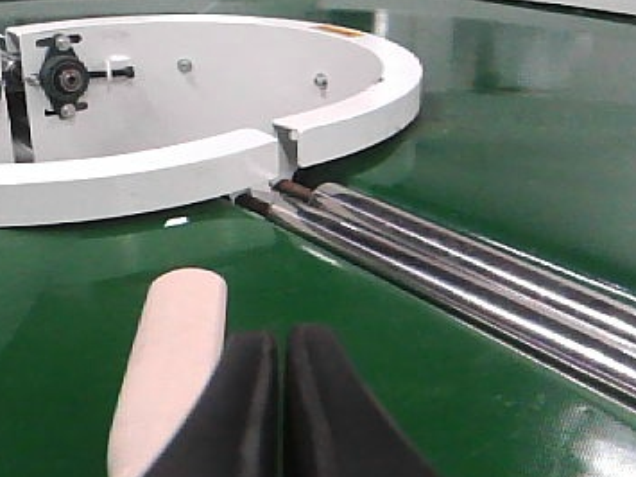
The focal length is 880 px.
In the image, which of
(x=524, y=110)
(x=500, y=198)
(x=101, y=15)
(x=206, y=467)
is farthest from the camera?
(x=101, y=15)

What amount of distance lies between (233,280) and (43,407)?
15.7 centimetres

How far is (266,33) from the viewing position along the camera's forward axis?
1.104 m

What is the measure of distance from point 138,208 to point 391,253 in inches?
7.16

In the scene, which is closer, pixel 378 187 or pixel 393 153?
pixel 378 187

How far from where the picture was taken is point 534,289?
542 mm

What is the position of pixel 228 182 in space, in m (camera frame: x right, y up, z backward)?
(-0.067, 0.042, -0.654)

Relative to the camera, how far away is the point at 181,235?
1.992 ft

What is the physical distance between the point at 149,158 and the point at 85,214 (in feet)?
0.205

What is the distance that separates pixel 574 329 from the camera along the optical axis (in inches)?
19.64

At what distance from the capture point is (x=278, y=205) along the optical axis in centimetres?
65.4

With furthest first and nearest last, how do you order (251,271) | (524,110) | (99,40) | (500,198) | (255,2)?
(255,2) > (99,40) > (524,110) > (500,198) > (251,271)

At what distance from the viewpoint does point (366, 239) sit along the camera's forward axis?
0.606 metres

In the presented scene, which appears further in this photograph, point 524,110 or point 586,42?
point 586,42

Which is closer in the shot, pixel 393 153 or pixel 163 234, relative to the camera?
pixel 163 234

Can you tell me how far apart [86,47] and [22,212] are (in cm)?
56.2

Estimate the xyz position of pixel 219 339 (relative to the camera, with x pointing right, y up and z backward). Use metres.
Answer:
(-0.042, -0.043, -0.382)

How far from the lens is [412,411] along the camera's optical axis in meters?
0.430

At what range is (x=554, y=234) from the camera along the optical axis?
62.1 centimetres

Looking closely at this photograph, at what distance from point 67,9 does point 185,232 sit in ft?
3.162

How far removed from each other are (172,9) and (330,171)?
83.5 centimetres

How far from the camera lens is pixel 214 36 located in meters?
1.126

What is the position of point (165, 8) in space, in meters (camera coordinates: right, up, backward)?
(-0.258, 0.390, -1.466)
